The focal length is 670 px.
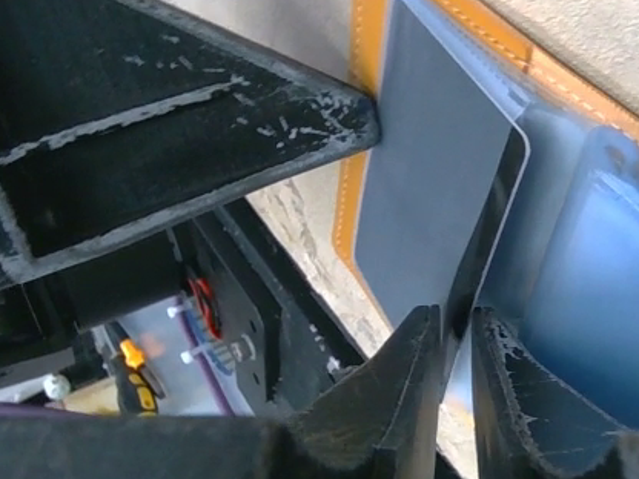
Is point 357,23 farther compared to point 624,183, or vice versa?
point 357,23

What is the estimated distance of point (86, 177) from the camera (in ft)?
0.50

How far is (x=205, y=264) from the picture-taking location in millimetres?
341

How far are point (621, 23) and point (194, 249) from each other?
0.891 feet

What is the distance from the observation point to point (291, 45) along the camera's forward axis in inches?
8.04

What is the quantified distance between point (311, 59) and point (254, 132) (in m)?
0.05

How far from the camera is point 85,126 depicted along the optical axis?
145 millimetres

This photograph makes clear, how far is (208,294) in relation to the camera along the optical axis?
350 millimetres

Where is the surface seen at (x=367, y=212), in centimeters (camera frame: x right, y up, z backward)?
(1.4, 0.8, -18.9)

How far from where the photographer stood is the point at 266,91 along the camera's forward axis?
6.13 inches

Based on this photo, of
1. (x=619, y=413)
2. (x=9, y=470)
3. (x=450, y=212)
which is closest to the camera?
(x=9, y=470)

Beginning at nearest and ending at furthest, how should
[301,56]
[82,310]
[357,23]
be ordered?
[357,23] → [301,56] → [82,310]

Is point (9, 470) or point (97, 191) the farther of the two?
point (97, 191)

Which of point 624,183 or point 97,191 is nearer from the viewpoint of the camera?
point 624,183

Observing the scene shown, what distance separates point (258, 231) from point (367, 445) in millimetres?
236

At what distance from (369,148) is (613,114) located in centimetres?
7.2

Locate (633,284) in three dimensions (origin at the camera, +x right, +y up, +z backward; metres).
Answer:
(0.052, -0.008, -0.103)

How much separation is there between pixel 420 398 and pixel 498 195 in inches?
1.90

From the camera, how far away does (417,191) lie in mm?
157

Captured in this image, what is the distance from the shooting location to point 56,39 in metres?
0.15

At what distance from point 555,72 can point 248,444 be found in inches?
3.78

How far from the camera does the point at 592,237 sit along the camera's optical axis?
10.8cm

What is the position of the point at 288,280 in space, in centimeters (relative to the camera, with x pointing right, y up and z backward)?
(-1.2, -1.7, -28.8)
